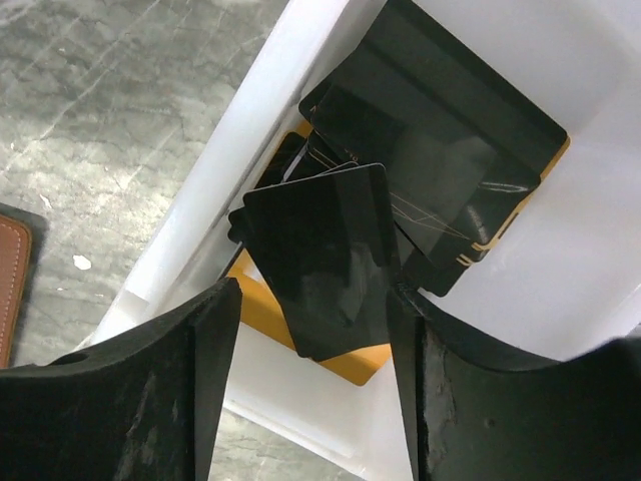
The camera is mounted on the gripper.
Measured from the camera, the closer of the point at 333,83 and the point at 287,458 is the point at 333,83.
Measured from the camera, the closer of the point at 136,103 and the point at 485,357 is the point at 485,357.
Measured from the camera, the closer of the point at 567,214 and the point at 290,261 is the point at 290,261.
